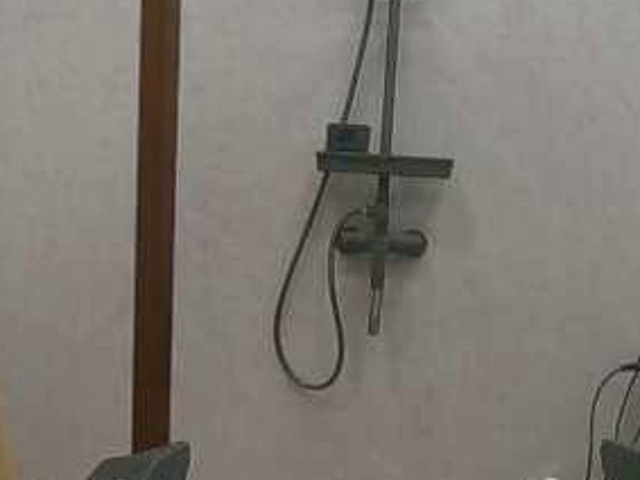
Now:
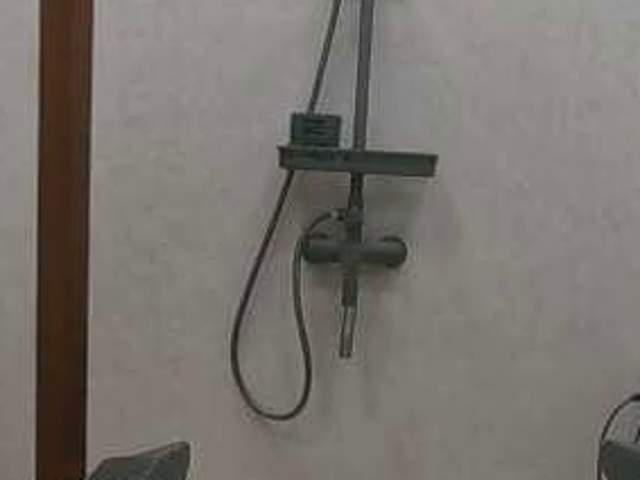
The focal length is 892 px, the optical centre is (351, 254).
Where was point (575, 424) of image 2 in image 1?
[574, 395]
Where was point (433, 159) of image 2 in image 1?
[449, 163]
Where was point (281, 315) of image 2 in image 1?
[318, 298]
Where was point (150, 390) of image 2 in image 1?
[203, 363]
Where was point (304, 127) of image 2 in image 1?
[338, 136]
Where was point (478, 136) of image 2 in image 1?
[489, 143]
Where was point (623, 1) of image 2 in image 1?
[616, 25]
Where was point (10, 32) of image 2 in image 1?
[84, 54]
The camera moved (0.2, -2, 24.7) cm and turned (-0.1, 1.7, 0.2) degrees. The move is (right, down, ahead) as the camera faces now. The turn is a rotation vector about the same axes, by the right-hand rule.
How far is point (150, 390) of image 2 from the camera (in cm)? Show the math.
Match in image 1: (203, 363)
Lens distortion: small
Without the rotation = (203, 363) rotated by (0.1, -1.7, -0.2) degrees = (176, 363)
Shift in y = 363 - 390 = -27 px
Pixels from centre = 363 - 254 = 109 px
Depth = (focal length * move down - pixels from centre * move ahead) / shift = (892 * (-2) - 109 * 24.7) / (-27) = (-1784 - 2692.3) / (-27) = -4476.3 / (-27) = 165.8 cm
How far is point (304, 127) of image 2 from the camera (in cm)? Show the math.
Match in image 1: (338, 136)
Lens distortion: small
Without the rotation = (338, 136) rotated by (0.1, -1.7, -0.2) degrees = (311, 134)
Shift in x = 311 - 304 = 7 px, too small to triangulate
Estimated depth ~ 151.6 cm
